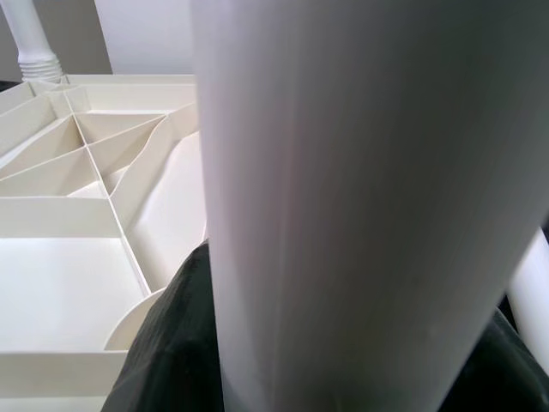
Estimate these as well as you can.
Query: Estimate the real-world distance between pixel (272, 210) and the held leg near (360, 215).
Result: 1.2 cm
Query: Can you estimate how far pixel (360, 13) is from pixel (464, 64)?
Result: 1.3 cm
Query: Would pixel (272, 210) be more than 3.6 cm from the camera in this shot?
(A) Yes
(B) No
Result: (A)
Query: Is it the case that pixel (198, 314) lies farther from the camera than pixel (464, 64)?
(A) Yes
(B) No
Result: (A)
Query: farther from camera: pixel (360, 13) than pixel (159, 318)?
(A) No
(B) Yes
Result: (A)
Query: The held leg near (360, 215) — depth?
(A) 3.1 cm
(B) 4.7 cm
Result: (B)
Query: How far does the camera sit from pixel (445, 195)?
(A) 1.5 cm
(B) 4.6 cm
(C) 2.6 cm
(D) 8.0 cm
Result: (B)
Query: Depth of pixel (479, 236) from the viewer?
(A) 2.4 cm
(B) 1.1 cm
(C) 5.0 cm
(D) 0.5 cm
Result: (C)
